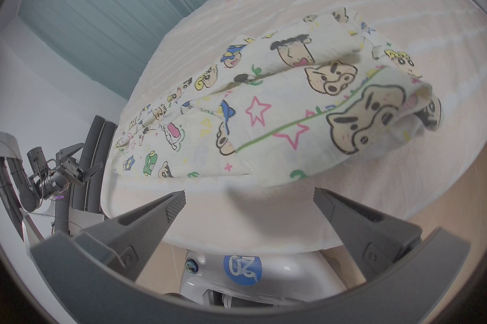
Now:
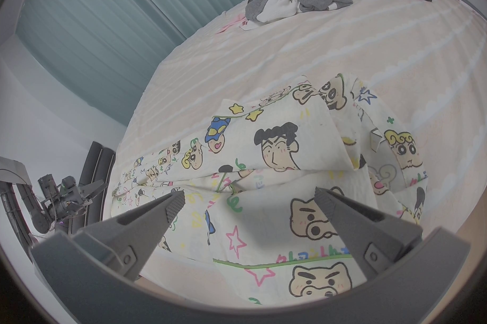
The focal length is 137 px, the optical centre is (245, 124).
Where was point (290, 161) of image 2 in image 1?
[304, 51]
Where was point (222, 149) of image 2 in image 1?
[238, 63]
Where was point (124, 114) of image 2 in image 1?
[127, 89]
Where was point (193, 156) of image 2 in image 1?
[207, 76]
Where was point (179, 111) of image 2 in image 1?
[190, 61]
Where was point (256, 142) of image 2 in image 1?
[273, 48]
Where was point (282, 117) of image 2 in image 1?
[295, 31]
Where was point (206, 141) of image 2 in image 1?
[222, 60]
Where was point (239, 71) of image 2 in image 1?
[251, 22]
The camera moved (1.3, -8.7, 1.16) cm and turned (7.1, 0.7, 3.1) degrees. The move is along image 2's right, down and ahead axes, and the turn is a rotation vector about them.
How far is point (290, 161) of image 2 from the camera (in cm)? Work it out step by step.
Same point in image 1: (304, 51)
Lens distortion: too large to triangulate
Estimated depth ≈ 11.0 cm
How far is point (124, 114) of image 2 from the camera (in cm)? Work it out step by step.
Same point in image 1: (127, 89)
Lens distortion: too large to triangulate
Estimated depth ≈ 162.8 cm
